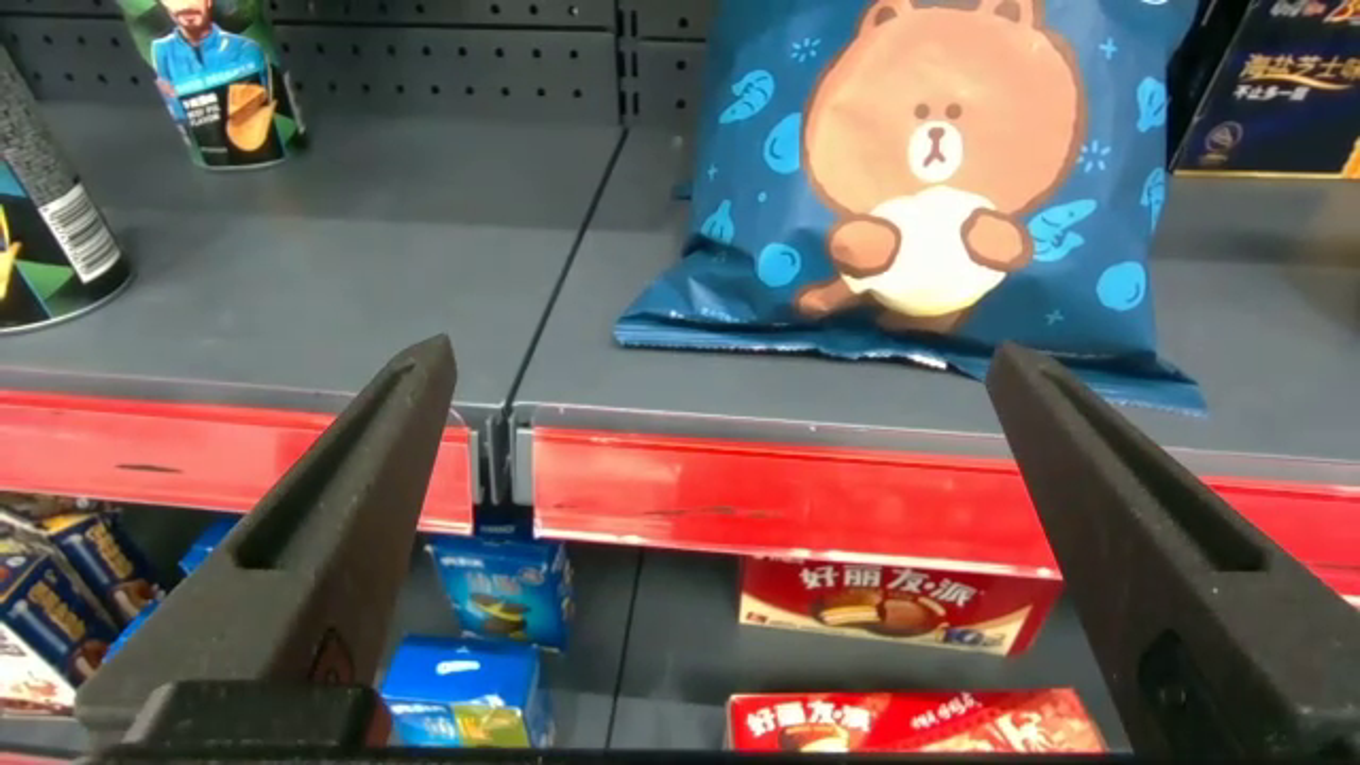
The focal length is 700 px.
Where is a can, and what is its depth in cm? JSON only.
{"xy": [205, 39], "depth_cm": 36.4}
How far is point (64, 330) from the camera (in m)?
0.280
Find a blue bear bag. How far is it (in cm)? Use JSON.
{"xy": [931, 171], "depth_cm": 22.9}
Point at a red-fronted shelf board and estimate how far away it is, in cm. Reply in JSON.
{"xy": [192, 455], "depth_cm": 25.6}
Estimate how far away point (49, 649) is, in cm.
51.9
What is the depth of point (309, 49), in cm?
46.0
